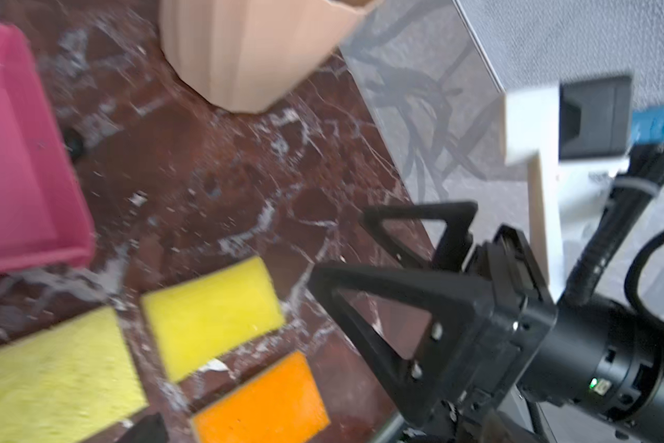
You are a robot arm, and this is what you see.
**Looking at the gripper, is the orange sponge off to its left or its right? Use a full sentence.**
Compared with the jaws, the orange sponge is off to the left.

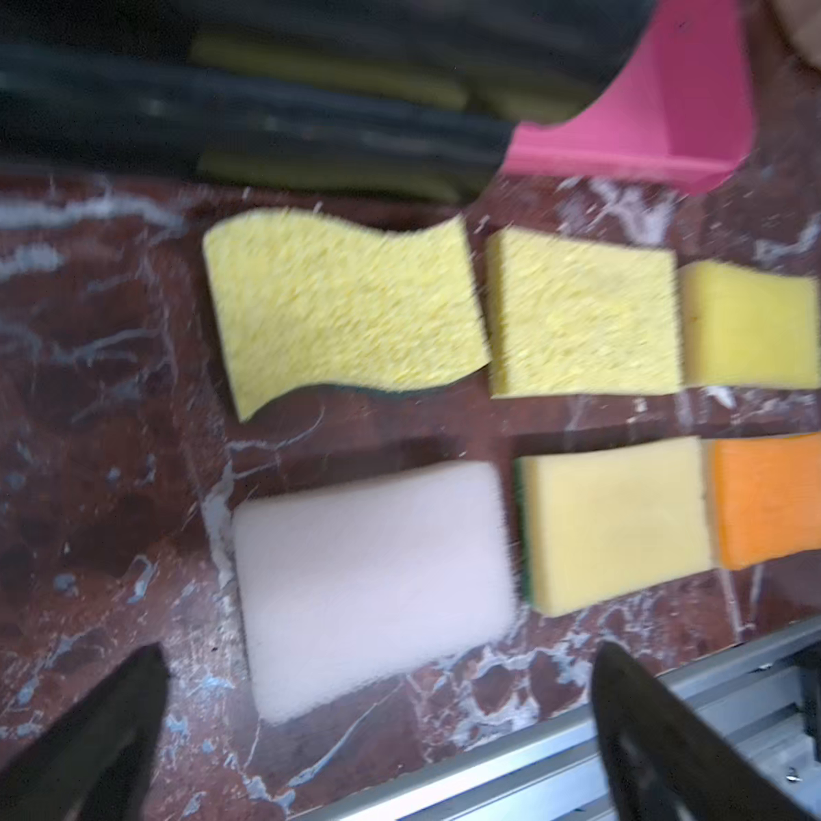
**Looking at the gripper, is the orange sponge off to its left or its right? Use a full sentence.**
Compared with the jaws, the orange sponge is off to the right.

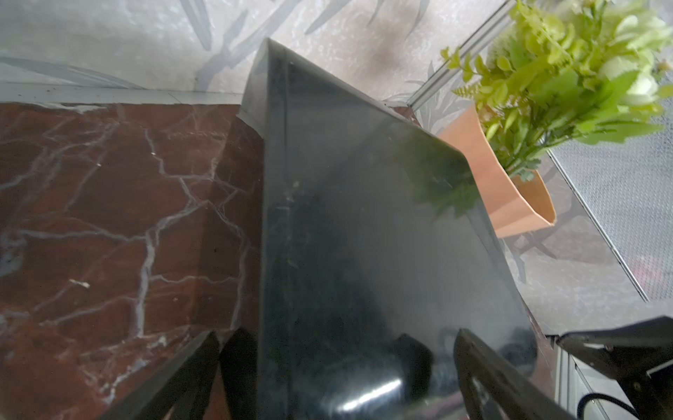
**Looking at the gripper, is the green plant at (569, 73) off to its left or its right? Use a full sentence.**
Compared with the jaws, the green plant at (569, 73) is off to the right.

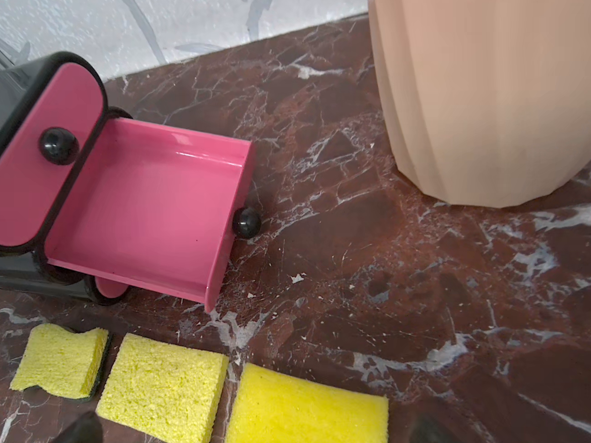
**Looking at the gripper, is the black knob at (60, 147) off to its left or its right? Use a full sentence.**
Compared with the jaws, the black knob at (60, 147) is off to the left.

